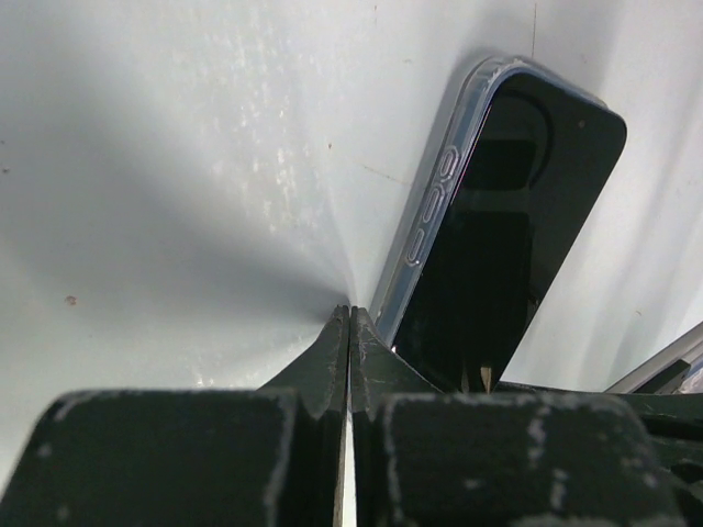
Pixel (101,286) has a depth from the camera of 10 centimeters.
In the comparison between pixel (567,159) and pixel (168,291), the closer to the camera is pixel (168,291).
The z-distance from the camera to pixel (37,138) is 8 centimeters.
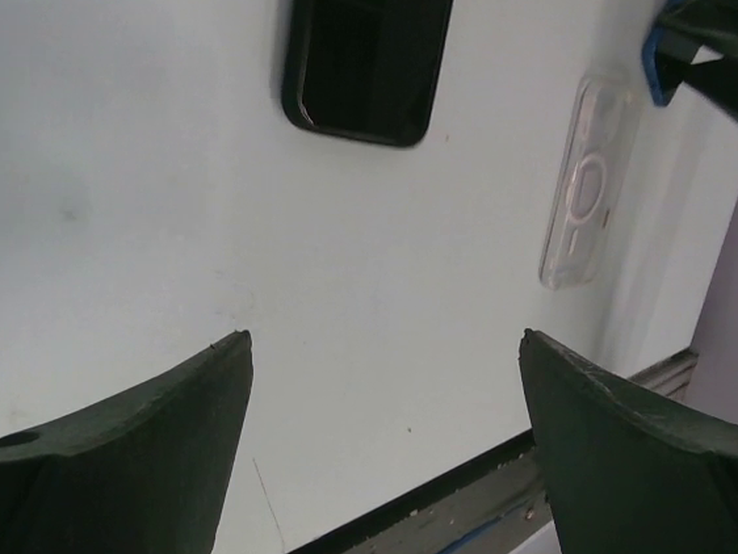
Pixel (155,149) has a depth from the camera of 18 centimeters.
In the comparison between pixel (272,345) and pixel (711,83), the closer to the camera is pixel (272,345).
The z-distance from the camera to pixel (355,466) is 30 centimeters.
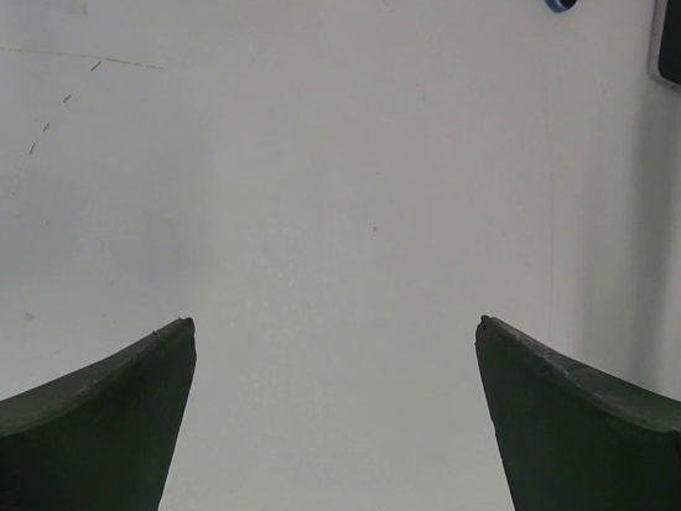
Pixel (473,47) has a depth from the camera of 32 centimeters.
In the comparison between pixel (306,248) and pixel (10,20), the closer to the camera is pixel (10,20).
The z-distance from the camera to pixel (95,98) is 22 centimeters.
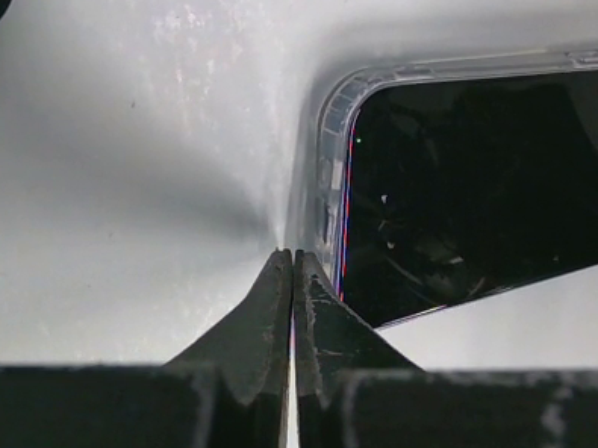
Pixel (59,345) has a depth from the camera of 14 centimeters.
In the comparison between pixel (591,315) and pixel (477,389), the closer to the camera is pixel (477,389).
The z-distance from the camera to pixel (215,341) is 9 centimeters.
